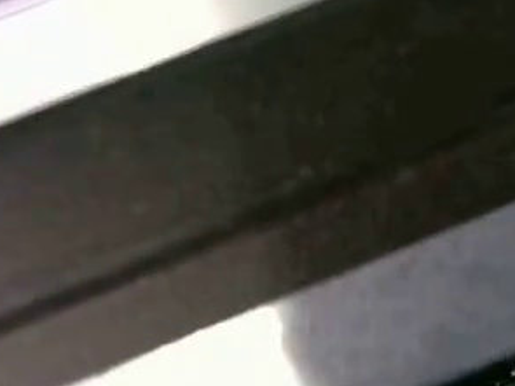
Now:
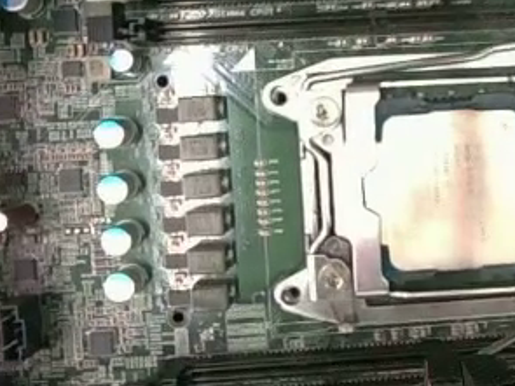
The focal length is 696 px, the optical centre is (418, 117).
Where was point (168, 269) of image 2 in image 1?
out of view
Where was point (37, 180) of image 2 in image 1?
out of view
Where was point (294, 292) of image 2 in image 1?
out of view
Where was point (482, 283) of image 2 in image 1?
out of view
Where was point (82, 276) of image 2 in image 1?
out of view
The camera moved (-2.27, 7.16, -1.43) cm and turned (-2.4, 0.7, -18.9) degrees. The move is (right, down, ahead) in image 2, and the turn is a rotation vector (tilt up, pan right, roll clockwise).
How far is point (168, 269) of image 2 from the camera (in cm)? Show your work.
In image 1: out of view, so can't triangulate
Depth ≈ 19.3 cm
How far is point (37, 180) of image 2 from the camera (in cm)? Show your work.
In image 1: out of view, so can't triangulate
Depth ≈ 19.0 cm
